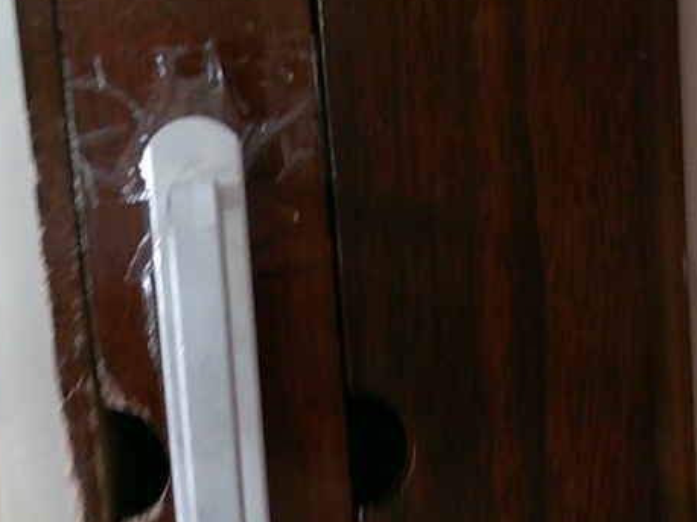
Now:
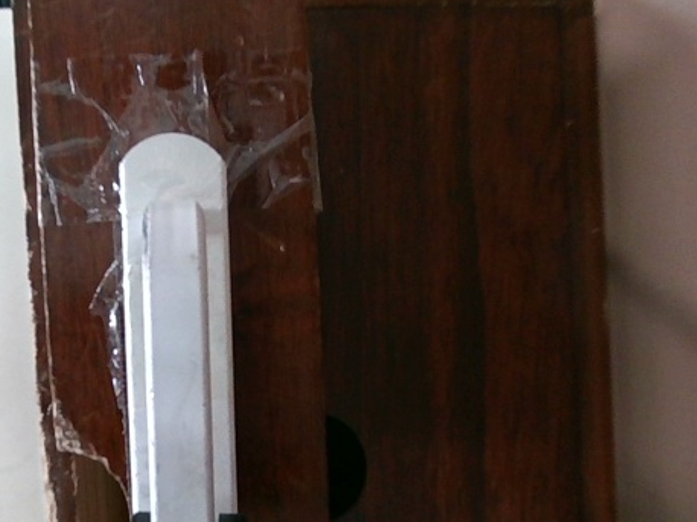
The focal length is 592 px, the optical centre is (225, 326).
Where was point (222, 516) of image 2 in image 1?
moved
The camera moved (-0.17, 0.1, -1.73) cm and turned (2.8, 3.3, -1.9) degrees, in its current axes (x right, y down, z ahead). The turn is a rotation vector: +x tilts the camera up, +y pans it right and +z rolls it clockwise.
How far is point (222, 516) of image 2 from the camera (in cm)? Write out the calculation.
Same point in image 1: it moved, so can't triangulate
Estimated depth ≈ 14.9 cm
